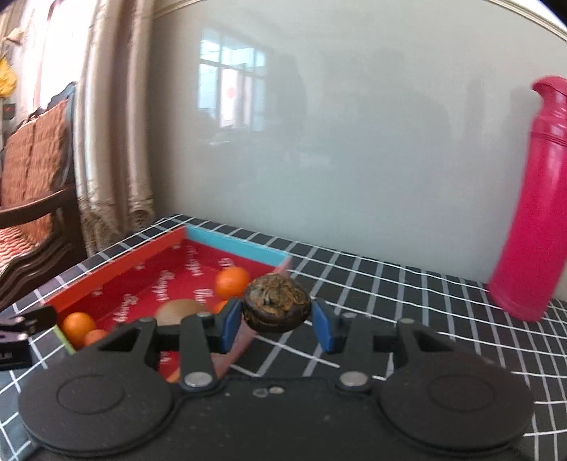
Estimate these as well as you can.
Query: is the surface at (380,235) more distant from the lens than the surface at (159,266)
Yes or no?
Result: yes
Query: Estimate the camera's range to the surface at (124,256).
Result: about 28.3 centimetres
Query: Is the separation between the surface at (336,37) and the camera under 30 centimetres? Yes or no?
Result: no
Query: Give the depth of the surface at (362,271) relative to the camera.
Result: about 41.0 centimetres
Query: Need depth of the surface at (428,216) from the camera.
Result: about 41.0 centimetres
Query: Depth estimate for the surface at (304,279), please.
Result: about 38.2 centimetres
